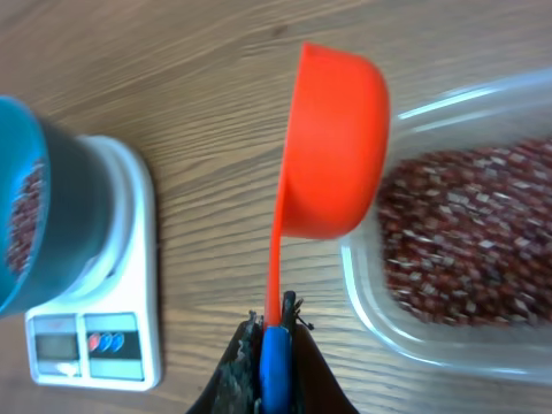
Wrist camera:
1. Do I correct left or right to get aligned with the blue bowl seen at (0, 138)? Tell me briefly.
Left, I think.
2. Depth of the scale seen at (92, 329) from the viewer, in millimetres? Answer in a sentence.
It's 319 mm away.
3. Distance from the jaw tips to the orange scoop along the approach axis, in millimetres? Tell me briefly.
Estimated 30 mm.
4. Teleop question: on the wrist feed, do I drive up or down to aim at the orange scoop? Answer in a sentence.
Camera frame says up.
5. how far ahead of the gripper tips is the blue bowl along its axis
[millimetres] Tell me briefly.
Estimated 238 mm.
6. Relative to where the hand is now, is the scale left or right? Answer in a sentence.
That's left.
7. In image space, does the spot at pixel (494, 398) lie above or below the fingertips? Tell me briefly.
In the camera image, the spot at pixel (494, 398) is below the fingertips.
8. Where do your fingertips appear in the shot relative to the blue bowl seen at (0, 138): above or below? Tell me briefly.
In the shot, the fingertips are below the blue bowl seen at (0, 138).
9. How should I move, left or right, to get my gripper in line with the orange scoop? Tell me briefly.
My answer: right.
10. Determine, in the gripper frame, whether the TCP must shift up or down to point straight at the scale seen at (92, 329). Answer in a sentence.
Shift down.
